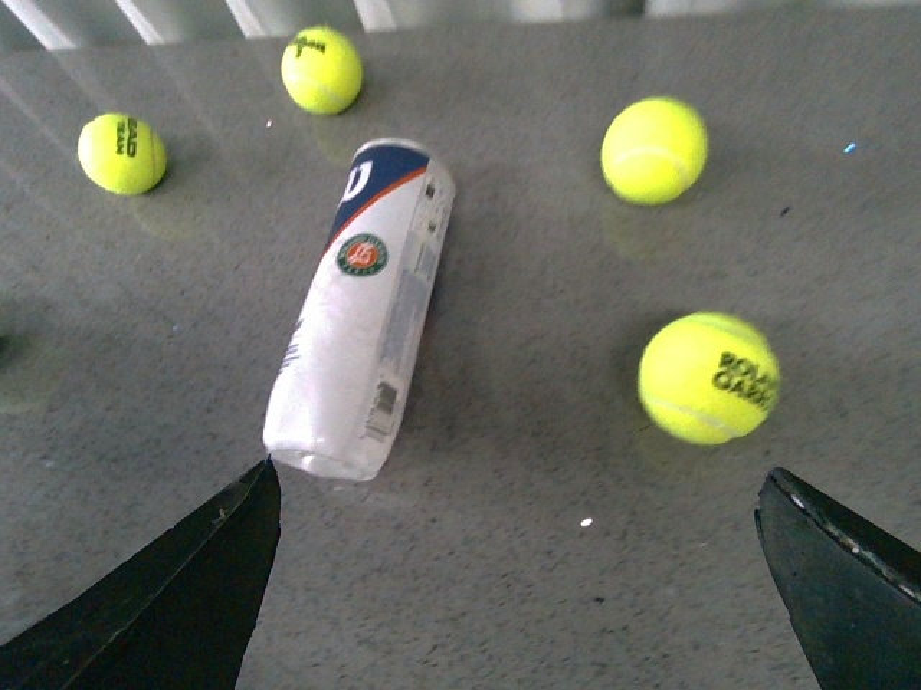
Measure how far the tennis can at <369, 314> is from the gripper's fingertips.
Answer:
23.2 cm in a straight line.
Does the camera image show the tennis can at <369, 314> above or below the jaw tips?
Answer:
The tennis can at <369, 314> appears above the jaw tips in the camera image.
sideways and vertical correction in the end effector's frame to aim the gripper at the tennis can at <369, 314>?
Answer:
Move 6.0 cm to the left and 7.2 cm down.
